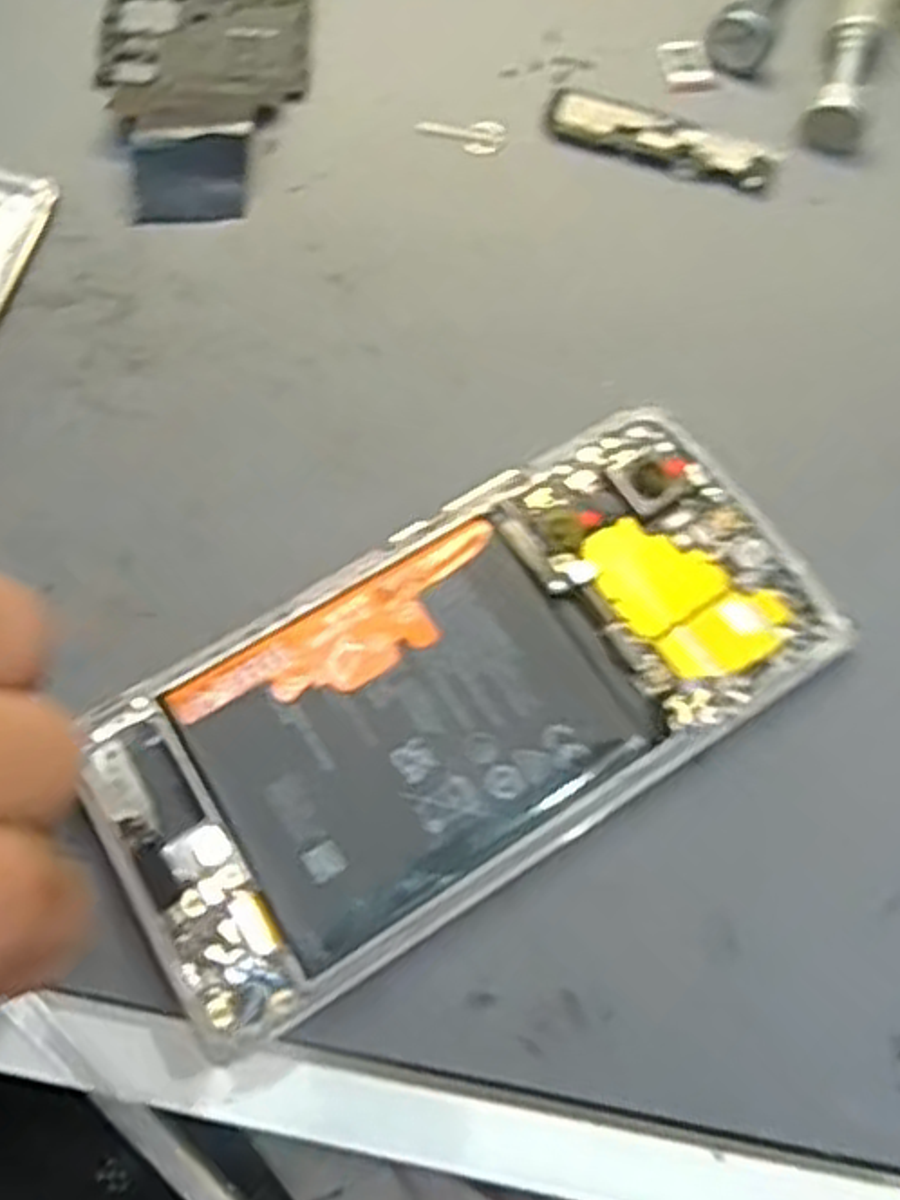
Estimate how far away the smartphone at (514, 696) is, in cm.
23.1
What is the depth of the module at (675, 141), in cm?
30.9
